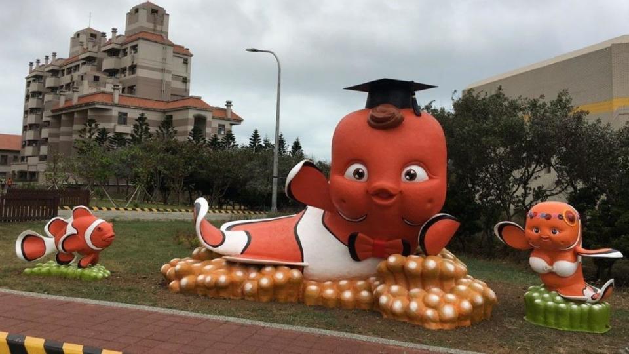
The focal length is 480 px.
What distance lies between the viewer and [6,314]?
19.4 ft

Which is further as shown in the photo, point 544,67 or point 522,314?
point 544,67

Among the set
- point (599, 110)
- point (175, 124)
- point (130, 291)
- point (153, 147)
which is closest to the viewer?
point (130, 291)

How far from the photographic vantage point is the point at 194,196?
134 ft

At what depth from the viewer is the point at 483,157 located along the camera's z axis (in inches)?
583

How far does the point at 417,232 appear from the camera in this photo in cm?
662

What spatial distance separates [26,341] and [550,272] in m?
6.12

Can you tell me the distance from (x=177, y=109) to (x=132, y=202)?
67.1 feet

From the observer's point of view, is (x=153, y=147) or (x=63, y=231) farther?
(x=153, y=147)

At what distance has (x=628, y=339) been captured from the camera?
5969 millimetres

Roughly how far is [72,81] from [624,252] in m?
65.0

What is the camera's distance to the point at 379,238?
21.9ft

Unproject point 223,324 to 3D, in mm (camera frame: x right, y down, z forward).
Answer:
(-1079, 1743, 5688)

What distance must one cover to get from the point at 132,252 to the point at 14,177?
196 feet

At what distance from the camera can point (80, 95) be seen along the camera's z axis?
2093 inches

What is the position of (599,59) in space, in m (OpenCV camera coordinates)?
(12.62, -5.22, 21.38)

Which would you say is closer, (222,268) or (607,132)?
(222,268)

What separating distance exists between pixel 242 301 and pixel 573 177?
10.9 meters

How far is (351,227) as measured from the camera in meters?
6.80

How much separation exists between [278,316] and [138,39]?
5483cm

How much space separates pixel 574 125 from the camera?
12477 millimetres

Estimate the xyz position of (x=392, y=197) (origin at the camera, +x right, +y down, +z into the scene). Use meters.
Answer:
(0.98, 0.26, 6.02)

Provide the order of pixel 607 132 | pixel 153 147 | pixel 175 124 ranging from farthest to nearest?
pixel 175 124
pixel 153 147
pixel 607 132
